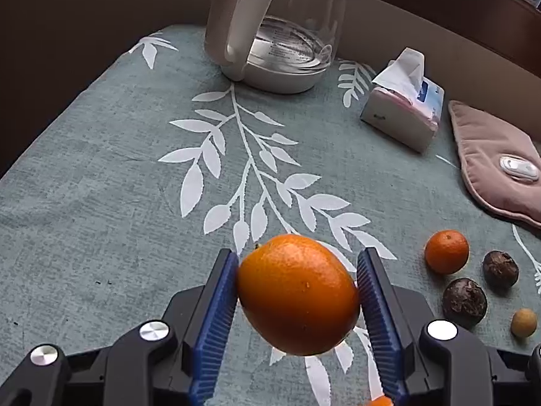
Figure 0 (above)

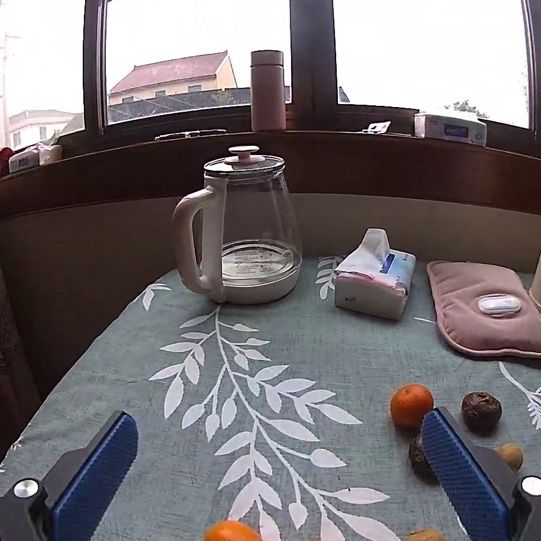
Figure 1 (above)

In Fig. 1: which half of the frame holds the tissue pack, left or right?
right

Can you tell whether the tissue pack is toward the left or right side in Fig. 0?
right

